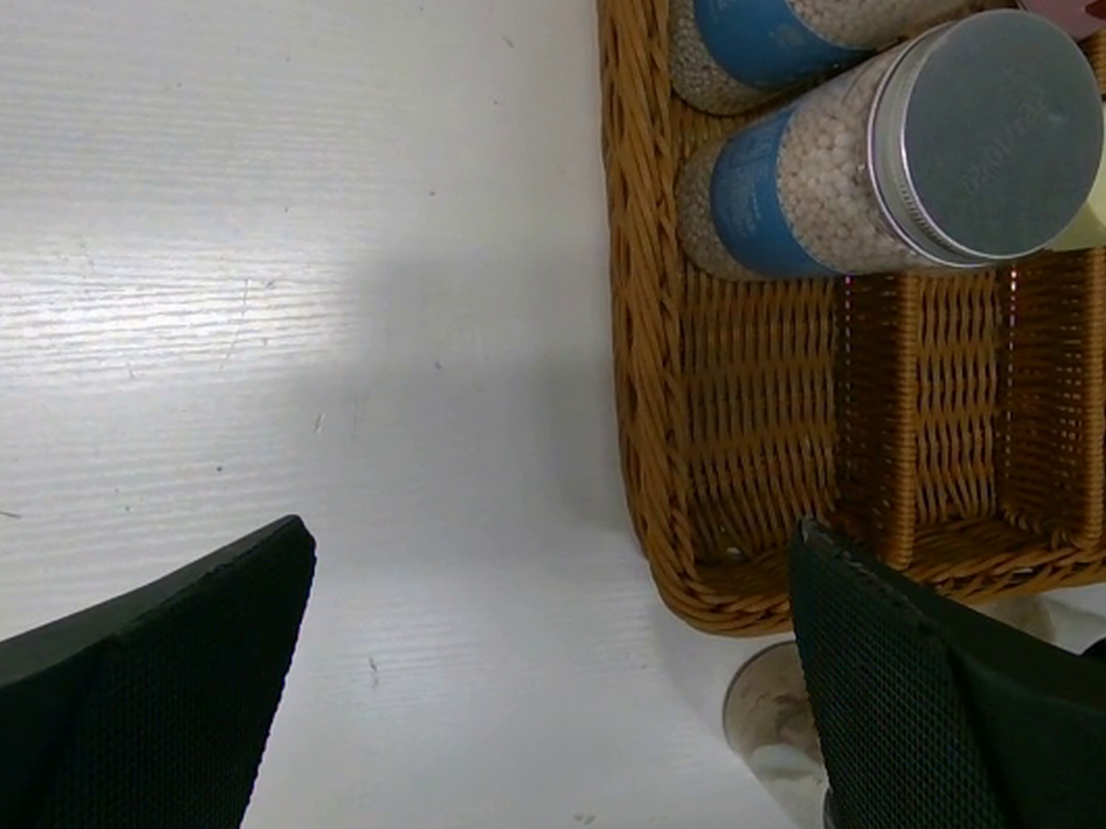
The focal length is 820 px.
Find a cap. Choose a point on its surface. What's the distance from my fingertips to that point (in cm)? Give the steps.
Where the fingertips would meet: pixel (543, 528), depth ~ 14.9 cm
Cap: pixel (986, 126), depth ~ 18.9 cm
Ahead = object depth - fingertip depth = 18.9 - 14.9 = 4.0 cm
Right of the fingertips ~ 10.1 cm
Down from the fingertips ~ -8.9 cm
Total distance = sqrt(ahead**2 + right**2 + down**2) = sqrt(4.0**2 + 10.1**2 + (-8.9)**2) = 14.0 cm
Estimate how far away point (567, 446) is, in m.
0.34
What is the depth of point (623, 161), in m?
0.30
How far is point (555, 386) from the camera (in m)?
0.33
